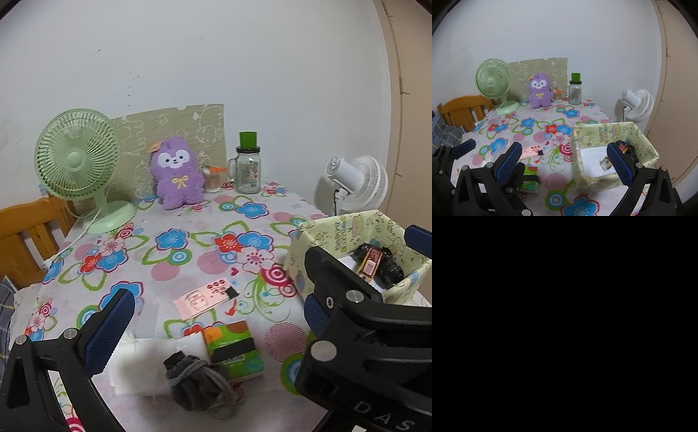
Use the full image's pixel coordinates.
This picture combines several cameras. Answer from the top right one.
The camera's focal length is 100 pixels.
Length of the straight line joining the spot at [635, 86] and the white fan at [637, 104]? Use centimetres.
26.9 cm.

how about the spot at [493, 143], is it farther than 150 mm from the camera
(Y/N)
Y.

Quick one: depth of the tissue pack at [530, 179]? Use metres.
0.197 m.

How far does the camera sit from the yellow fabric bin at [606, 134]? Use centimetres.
27.7 cm.

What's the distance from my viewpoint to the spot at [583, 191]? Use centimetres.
16.5 cm.

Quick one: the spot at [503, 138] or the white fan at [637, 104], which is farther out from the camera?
The white fan at [637, 104].

